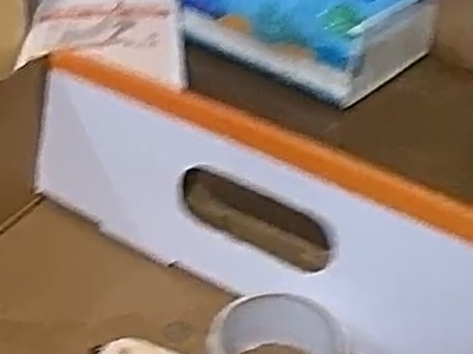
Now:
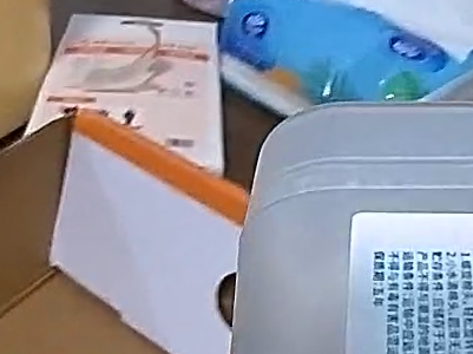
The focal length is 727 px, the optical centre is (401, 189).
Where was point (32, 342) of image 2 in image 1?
[24, 257]
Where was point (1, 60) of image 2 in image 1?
out of view
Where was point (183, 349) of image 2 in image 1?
[154, 246]
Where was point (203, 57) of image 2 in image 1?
[164, 13]
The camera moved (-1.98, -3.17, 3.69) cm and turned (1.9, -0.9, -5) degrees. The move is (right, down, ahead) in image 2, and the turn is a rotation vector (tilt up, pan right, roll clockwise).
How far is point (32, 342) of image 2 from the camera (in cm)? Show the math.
Same point in image 1: (24, 257)
Lens distortion: too large to triangulate
Estimated depth ≈ 23.4 cm
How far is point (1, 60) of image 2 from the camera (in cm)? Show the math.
Same point in image 1: out of view, so can't triangulate
Estimated depth ≈ 30.3 cm
